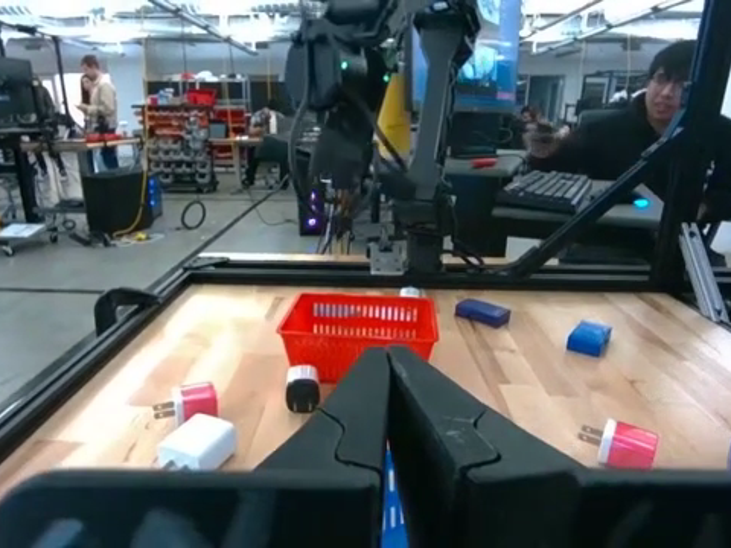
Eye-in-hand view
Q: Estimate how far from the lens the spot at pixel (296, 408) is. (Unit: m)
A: 0.429 meters.
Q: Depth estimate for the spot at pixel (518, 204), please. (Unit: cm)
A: Around 102.0 centimeters.
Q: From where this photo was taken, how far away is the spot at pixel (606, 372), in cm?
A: Somewhere near 51.6 centimeters.
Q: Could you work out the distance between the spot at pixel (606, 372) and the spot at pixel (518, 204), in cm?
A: Roughly 56.2 centimeters.
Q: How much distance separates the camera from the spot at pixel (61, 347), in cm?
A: Maybe 226.2 centimeters.
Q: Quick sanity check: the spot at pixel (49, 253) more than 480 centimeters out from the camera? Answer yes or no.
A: no
